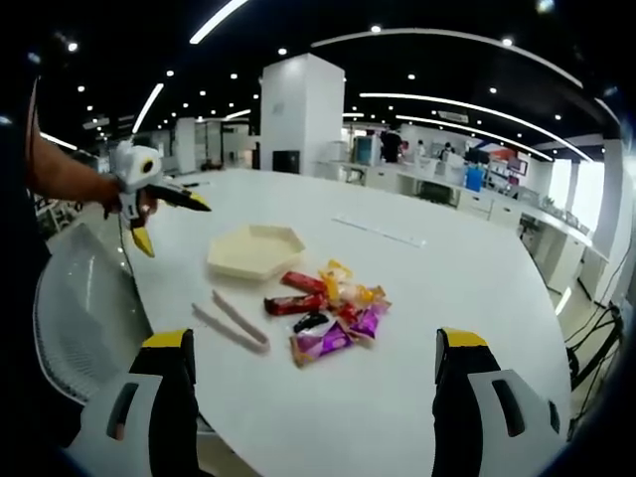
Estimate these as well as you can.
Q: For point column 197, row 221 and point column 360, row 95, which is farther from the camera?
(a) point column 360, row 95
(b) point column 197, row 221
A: (a)
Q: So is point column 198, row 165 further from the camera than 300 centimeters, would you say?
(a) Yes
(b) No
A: (a)
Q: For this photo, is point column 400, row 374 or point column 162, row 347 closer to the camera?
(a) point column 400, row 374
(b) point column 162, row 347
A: (b)
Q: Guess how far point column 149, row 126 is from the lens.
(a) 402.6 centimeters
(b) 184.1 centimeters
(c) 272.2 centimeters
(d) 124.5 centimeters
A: (a)
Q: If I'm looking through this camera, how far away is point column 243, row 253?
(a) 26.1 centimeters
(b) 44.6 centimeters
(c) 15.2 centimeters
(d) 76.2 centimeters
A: (b)
